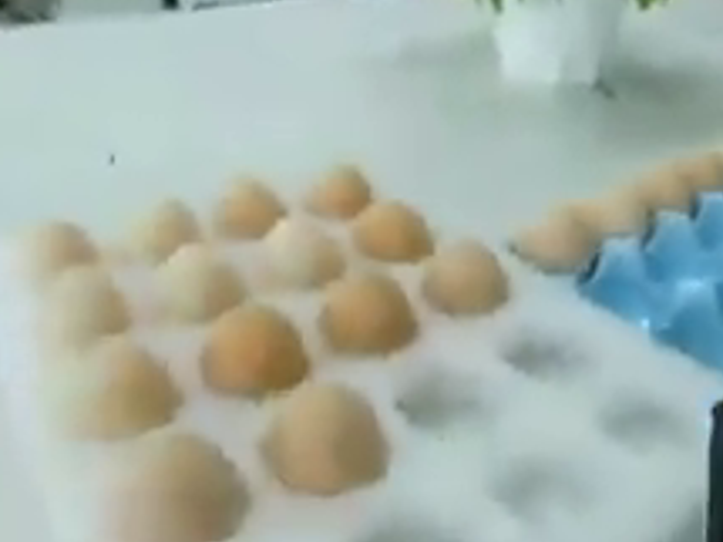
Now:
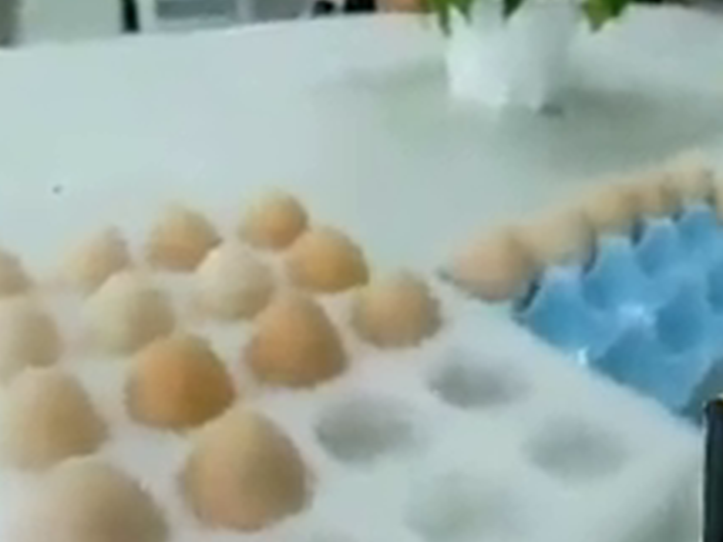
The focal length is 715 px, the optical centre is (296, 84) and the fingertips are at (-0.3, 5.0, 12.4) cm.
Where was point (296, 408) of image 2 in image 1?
[372, 376]
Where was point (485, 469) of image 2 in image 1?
[558, 438]
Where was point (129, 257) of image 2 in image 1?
[196, 228]
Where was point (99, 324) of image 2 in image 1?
[171, 294]
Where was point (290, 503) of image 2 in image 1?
[370, 470]
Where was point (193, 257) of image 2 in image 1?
[260, 228]
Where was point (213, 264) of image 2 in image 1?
[280, 234]
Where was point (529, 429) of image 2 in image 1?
[598, 399]
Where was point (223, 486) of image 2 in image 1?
[305, 453]
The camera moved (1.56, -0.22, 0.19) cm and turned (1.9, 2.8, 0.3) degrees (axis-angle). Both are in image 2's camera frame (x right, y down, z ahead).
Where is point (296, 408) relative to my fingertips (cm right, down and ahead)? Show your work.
Match in image 1: (372, 376)
Lens distortion: too large to triangulate
Depth by eye ≈ 24.1 cm
Right of the camera ≈ 0.0 cm
Down from the camera ≈ 11.7 cm
From the fingertips = (right, down, depth) − fingertips = (0.0, 11.7, 24.1) − (-0.3, 5.0, 12.4) = (0.3, 6.7, 11.7) cm
Would the fingertips close on that exact spot? no
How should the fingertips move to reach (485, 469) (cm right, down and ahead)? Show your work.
Match in image 1: (558, 438)
Lens distortion: too large to triangulate
Depth by eye ≈ 20.8 cm
Right of the camera ≈ 6.3 cm
Down from the camera ≈ 12.8 cm
From the fingertips = (right, down, depth) − fingertips = (6.3, 12.8, 20.8) − (-0.3, 5.0, 12.4) = (6.6, 7.8, 8.4) cm
Would the fingertips close on that exact spot? no
